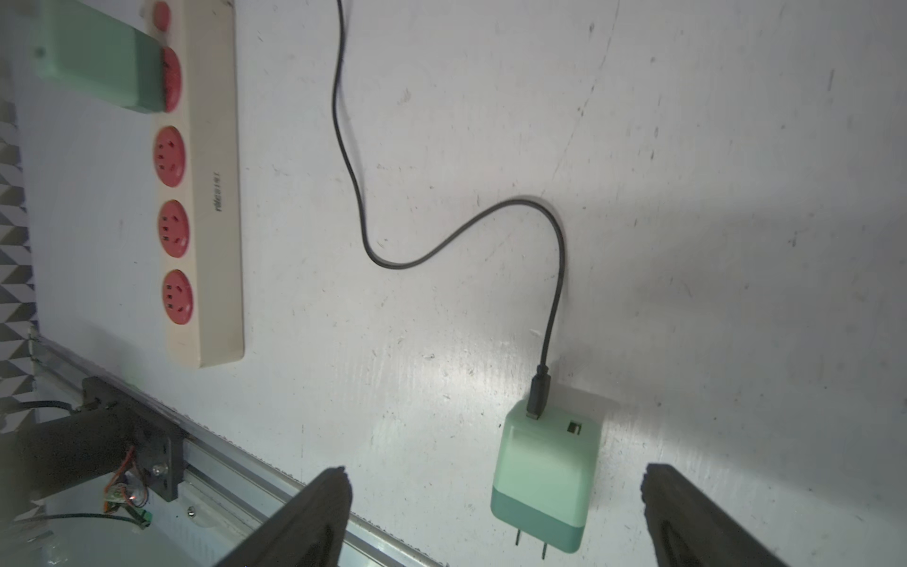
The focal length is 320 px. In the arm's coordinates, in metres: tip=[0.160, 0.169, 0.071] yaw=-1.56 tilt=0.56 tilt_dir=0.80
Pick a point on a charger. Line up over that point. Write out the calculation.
Charger: pixel (542, 476)
Where the gripper would land: (523, 421)
Error right in the picture ≈ 0.009 m
Error up in the picture ≈ -0.018 m
Picture right, in the arm's axes = (cos(yaw), sin(yaw)) = (cos(-1.56), sin(-1.56)) = (0.011, -1.000)
Picture up, in the arm's axes = (-sin(yaw), cos(yaw)) = (1.000, 0.011)
Move = error right × picture right + error up × picture up = 0.009 × (0.011, -1.000) + (-0.018) × (1.000, 0.011) = (-0.018, -0.009) m
Target = tip + move = (0.160, 0.169) + (-0.018, -0.009) = (0.142, 0.160) m
Distance to move = √((-0.018)² + (-0.009)²) = 0.02012 m
Lined up already (within 0.02 m)? 0.02012 ≥ 0.02, so no
